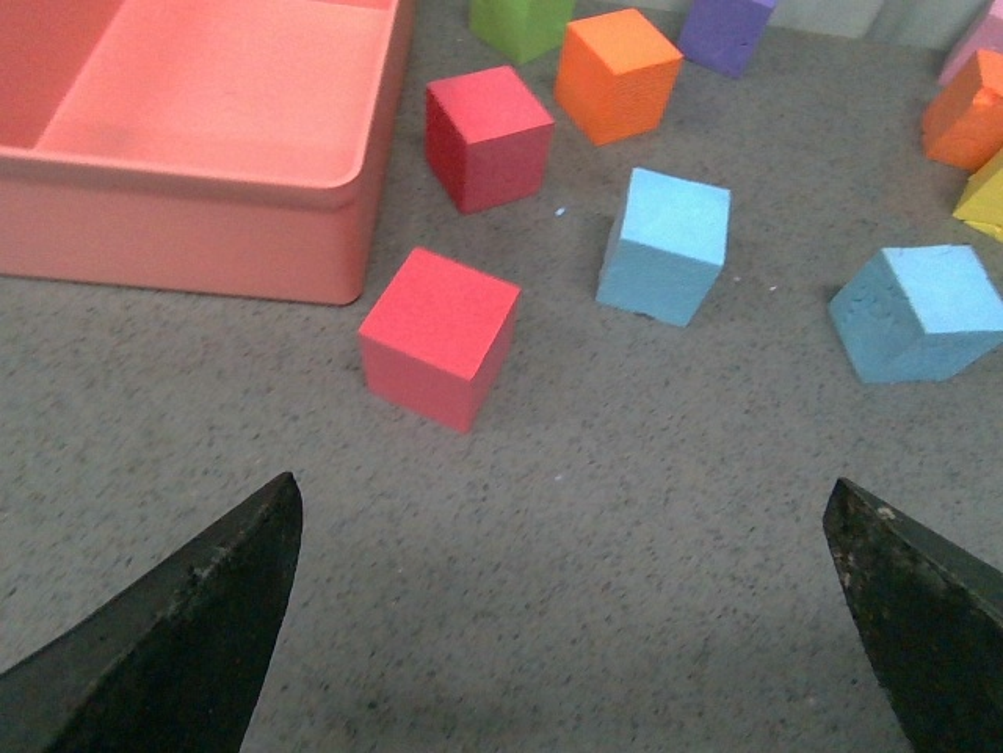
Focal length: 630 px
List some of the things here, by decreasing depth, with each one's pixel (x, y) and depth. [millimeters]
- purple cube: [721, 36], 509 mm
- orange cube: [963, 127], 478 mm
- pink plastic bin: [242, 148], 420 mm
- orange cube: [616, 76], 412 mm
- pink cube: [488, 141], 366 mm
- light blue cube: [666, 247], 338 mm
- light blue cube: [925, 312], 334 mm
- pink cube: [434, 344], 288 mm

